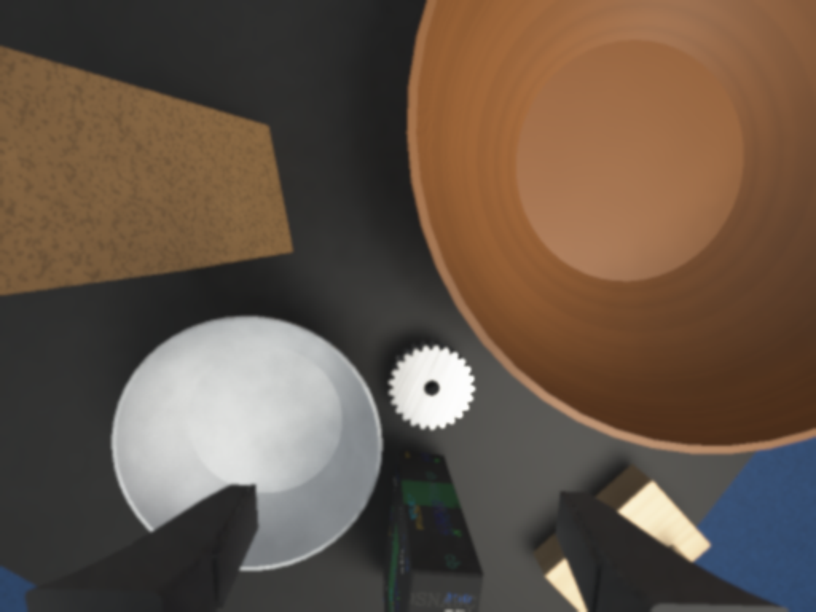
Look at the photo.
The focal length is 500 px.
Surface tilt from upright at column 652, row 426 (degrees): 11
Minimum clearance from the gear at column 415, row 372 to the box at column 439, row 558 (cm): 1.8
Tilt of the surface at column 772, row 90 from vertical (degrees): 54
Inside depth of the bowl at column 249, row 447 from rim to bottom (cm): 3.2
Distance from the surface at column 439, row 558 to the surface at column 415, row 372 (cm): 8.6
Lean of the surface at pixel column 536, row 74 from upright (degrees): 54
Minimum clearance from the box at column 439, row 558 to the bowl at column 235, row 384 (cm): 1.2
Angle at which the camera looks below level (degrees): 82
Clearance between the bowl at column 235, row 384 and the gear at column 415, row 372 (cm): 1.4
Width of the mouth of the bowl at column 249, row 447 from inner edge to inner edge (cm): 10.6
